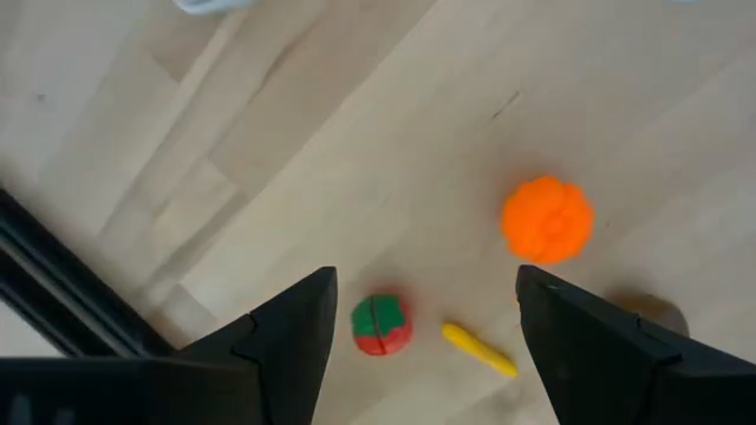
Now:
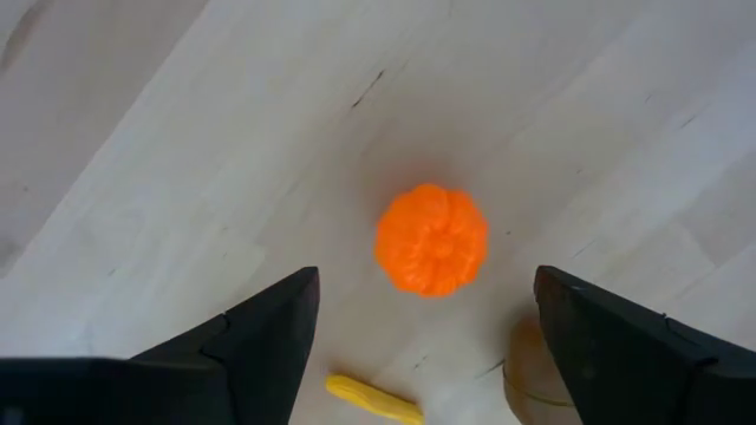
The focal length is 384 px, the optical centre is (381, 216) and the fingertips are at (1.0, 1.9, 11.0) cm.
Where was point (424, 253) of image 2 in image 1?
[540, 228]
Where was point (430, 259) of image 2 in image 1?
[544, 233]
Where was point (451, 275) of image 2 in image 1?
[560, 247]
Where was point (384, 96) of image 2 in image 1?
[516, 113]
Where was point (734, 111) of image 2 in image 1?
out of view
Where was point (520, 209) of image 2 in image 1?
[623, 202]
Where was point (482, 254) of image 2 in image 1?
[588, 233]
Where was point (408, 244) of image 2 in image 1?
[527, 220]
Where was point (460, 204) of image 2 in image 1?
[572, 194]
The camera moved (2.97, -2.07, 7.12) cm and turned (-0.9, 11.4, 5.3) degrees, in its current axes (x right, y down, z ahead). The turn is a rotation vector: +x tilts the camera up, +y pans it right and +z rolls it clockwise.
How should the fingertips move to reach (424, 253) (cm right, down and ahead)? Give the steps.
Same point in image 1: (540, 228)
Lens distortion: small
With the camera's turn undone = (540, 228) rotated by (0.9, -11.4, -5.3) degrees = (456, 211)
Parallax in y = 211 - 253 = -42 px
Pixels from centre = 211 - 216 = -5 px
Depth = (focal length · move down - pixels from centre · move ahead) / parallax = (384 · (-2.07) - (-5) · 7.12) / (-42) = (-794.88 - (-35.6)) / (-42) = -759.28 / (-42) = 18.1 cm
Right of the camera = (x - centre x) · depth / focal length = (424 - 381) · 18.1 / 384 = 2.0 cm
Down from the camera = (y - centre y) · depth / focal length = (253 - 216) · 18.1 / 384 = 1.7 cm
From the fingertips = (right, down, depth) - fingertips = (2.0, 1.7, 18.1) - (1.0, 1.9, 11.0) = (1.0, -0.2, 7.1) cm
Would the fingertips close on that exact spot? no
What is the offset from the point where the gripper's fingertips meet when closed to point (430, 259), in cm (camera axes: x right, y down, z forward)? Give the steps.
Same point in image 1: (544, 233)
Lens distortion: small
With the camera's turn undone = (544, 233) rotated by (0.9, -11.4, -5.3) degrees = (460, 215)
Parallax in y = 215 - 259 = -44 px
Pixels from centre = 215 - 216 = -1 px
Depth = (focal length · move down - pixels from centre · move ahead) / parallax = (384 · (-2.07) - (-1) · 7.12) / (-44) = (-794.88 - (-7.12)) / (-44) = -787.76 / (-44) = 17.9 cm
Right of the camera = (x - centre x) · depth / focal length = (430 - 381) · 17.9 / 384 = 2.3 cm
Down from the camera = (y - centre y) · depth / focal length = (259 - 216) · 17.9 / 384 = 2.0 cm
From the fingertips = (right, down, depth) - fingertips = (2.3, 2.0, 17.9) - (1.0, 1.9, 11.0) = (1.3, 0.1, 6.9) cm
Would the fingertips close on that exact spot? no
